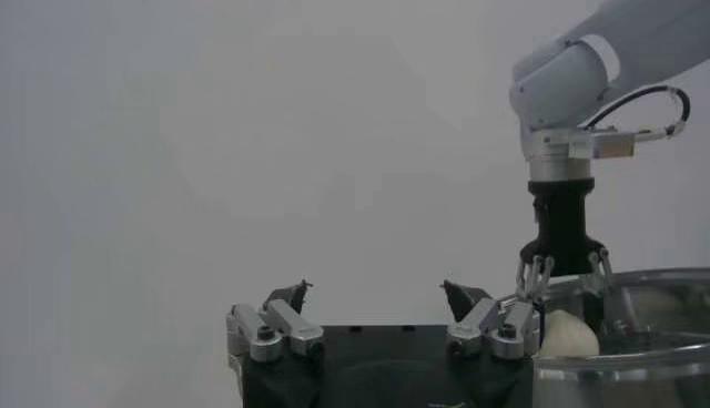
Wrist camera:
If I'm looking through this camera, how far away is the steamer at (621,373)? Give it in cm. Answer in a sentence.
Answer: The depth of the steamer at (621,373) is 23.8 cm.
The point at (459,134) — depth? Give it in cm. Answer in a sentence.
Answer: The point at (459,134) has a depth from the camera of 66.5 cm.
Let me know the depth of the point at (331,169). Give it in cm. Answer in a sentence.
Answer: From where the picture was taken, the point at (331,169) is about 65.3 cm away.
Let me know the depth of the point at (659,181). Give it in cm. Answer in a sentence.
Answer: From the lens, the point at (659,181) is about 67.7 cm away.
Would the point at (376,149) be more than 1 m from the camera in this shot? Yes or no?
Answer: no
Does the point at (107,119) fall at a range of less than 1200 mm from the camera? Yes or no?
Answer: yes
